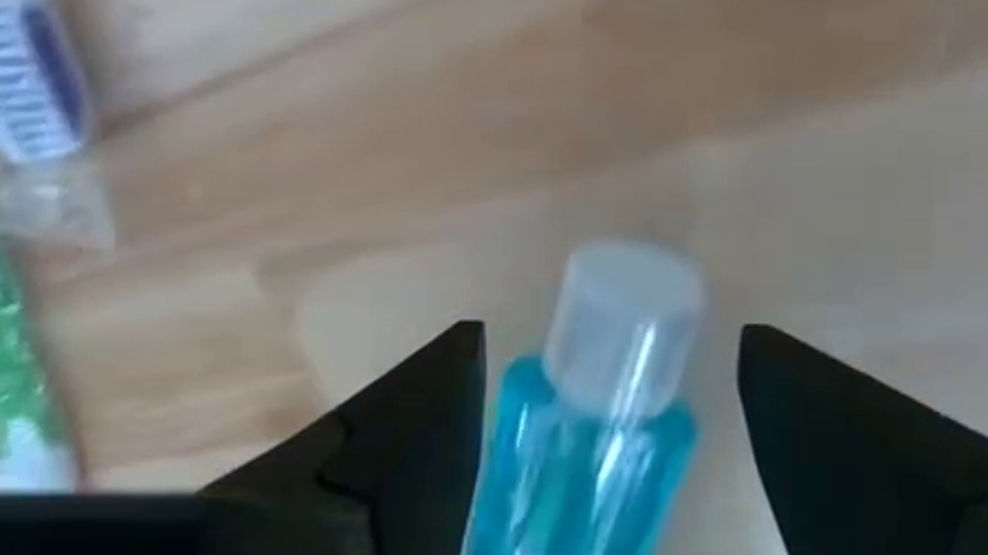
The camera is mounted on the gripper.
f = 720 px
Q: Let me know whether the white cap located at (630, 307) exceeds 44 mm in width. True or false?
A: false
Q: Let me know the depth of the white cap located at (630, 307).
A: 11.6 cm
